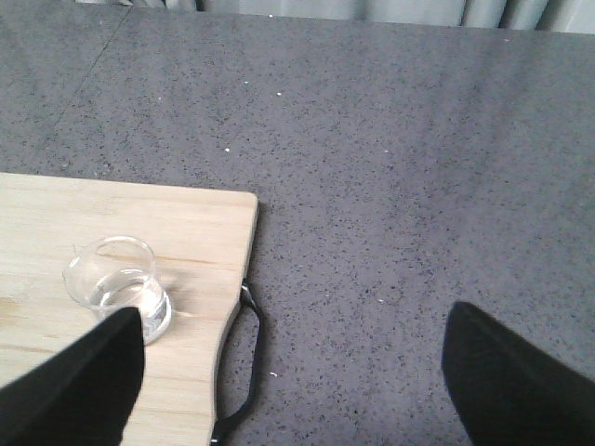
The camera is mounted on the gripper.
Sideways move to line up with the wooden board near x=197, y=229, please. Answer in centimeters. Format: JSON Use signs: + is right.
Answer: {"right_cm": -7.8}
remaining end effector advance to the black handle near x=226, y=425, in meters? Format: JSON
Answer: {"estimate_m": 0.111}
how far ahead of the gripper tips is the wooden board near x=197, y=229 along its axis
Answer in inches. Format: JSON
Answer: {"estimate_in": 9.1}
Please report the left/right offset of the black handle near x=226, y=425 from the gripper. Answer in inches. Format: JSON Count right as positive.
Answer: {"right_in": -1.7}
